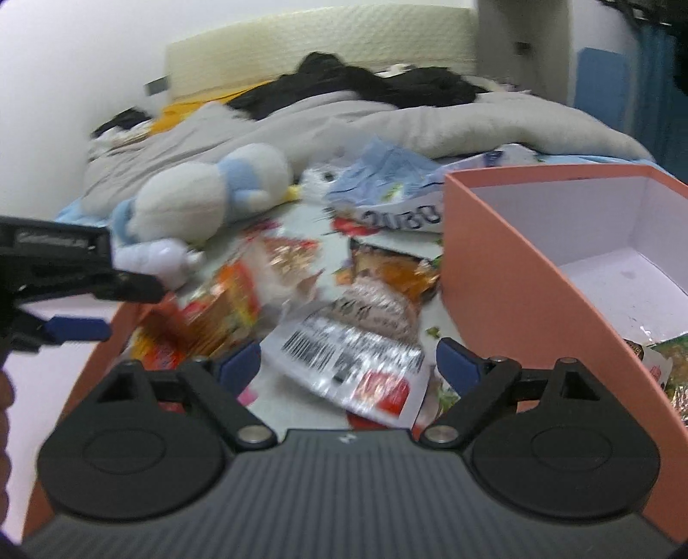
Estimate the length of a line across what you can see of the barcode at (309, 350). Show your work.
True size ≈ 3.3 cm
Endpoints: (286, 341), (329, 359)
Size in pixels = √((329 − 286)² + (359 − 341)²) = 47 px
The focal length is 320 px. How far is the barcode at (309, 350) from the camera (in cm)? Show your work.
Depth = focal length × true size / size in pixels = 320 × 3.3 / 47 = 22.5 cm
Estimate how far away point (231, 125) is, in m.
0.716
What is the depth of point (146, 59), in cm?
135.3
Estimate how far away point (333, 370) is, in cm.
21.2
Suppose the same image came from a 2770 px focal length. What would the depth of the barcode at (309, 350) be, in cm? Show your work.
Depth = focal length × true size / size in pixels = 2770 × 3.3 / 47 = 194.5 cm
